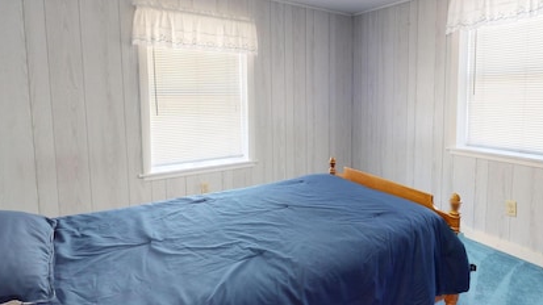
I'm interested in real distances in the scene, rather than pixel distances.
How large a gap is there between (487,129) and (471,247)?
1.04 m

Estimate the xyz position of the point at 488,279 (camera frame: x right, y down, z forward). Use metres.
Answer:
(1.55, 0.90, 2.12)

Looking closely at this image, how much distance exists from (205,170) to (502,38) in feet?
9.46

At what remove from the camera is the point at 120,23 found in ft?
8.86

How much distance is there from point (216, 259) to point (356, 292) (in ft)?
1.89

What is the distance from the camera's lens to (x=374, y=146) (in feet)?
12.0

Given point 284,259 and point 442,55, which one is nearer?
point 284,259

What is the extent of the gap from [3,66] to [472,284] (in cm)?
353

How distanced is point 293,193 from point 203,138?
1.43m

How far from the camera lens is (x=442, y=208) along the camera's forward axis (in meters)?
2.96

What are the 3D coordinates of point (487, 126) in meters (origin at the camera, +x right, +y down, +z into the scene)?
(1.92, -0.22, 2.53)

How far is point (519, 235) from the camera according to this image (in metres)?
2.33

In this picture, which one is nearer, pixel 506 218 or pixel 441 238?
pixel 441 238

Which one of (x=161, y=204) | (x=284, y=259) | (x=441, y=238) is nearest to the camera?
(x=284, y=259)

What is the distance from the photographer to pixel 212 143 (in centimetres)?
327

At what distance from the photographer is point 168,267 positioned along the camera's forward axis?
4.43 ft

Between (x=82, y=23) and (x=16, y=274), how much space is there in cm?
206

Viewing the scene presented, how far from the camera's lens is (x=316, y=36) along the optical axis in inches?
138

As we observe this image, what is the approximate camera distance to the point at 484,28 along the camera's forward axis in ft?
7.86

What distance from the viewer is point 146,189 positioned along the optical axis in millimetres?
2999

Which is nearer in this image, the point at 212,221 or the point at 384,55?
the point at 212,221

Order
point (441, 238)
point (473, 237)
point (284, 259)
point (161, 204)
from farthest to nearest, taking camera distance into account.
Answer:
point (473, 237), point (161, 204), point (441, 238), point (284, 259)

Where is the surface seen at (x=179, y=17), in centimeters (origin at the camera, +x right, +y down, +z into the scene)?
(-75, -116, 281)
